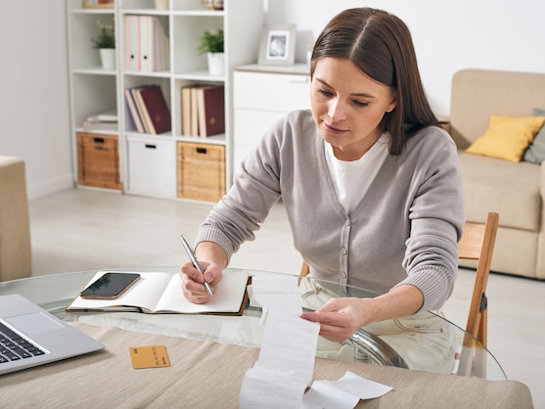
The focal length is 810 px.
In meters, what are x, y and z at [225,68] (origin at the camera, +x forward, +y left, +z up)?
(4.57, 0.26, 0.77)

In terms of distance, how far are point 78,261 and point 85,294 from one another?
2.14 m

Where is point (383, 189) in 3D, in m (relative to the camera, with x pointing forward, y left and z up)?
(1.71, -0.23, 0.03)

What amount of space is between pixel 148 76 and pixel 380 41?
3724mm

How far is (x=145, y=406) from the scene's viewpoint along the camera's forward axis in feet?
3.69

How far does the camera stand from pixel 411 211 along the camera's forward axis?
1.66 m

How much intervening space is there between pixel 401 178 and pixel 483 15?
9.67ft

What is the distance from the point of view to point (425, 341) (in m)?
1.42

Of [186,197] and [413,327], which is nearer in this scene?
[413,327]

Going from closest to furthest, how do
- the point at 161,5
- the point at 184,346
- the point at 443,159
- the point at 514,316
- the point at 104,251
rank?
the point at 184,346 < the point at 443,159 < the point at 514,316 < the point at 104,251 < the point at 161,5

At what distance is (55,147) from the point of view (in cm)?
500

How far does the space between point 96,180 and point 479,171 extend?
2.45 metres

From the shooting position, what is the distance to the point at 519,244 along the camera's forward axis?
11.5 ft

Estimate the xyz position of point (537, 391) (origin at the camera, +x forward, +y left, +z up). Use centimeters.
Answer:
(245, -80, -57)

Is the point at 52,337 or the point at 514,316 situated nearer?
the point at 52,337

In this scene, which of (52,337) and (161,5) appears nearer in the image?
(52,337)

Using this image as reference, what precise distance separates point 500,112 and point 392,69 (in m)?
2.78

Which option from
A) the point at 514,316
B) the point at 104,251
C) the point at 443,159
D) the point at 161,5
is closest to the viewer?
the point at 443,159

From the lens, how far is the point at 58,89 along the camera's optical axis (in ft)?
16.3

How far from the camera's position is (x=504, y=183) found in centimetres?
352

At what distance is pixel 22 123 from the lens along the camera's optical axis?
4714 millimetres

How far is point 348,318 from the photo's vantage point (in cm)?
130

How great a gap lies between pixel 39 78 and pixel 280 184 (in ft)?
10.9
